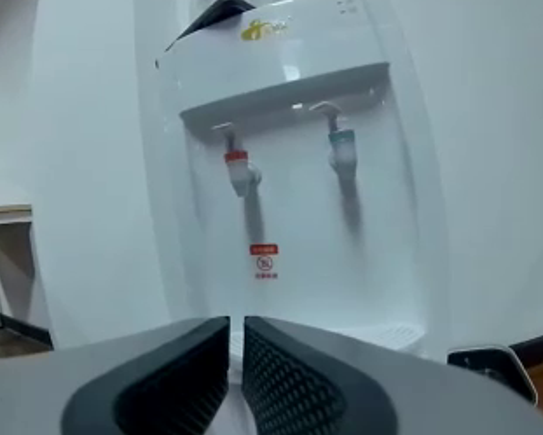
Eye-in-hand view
At what distance from the camera does the point at pixel (288, 152) appear? About 29.8 cm from the camera.
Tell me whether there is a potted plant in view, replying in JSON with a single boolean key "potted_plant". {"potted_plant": false}
From where the camera is, is point (294, 158) the more distant one compared to point (37, 95)? Nope
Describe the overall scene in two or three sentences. A white water dispenser with two taps, one marked red and the other blue-green, stands against a pale wall. A small red and white label is stuck on its front panel below the taps. The dark, textured fingers of a gripper show at the bottom, and a dark object with a light rim lies at the lower right.
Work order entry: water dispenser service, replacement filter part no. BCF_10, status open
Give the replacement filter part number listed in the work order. BCF_10
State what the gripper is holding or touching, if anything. Nothing
